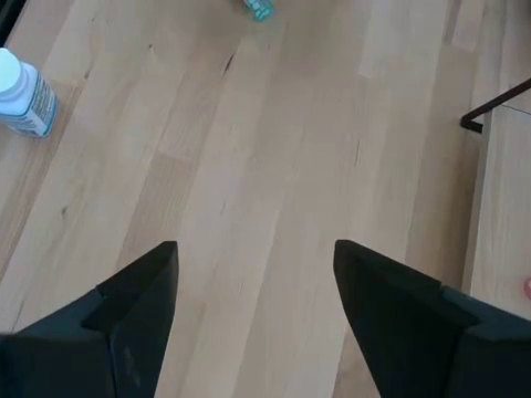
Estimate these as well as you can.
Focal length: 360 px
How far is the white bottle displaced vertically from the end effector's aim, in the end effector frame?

The white bottle is 3.0 centimeters up.

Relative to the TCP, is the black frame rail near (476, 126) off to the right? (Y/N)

Y.

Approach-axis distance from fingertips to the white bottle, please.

I'd say 21.9 centimeters.

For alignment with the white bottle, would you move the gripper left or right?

Left, I think.

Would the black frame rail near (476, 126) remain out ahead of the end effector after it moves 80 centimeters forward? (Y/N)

N.

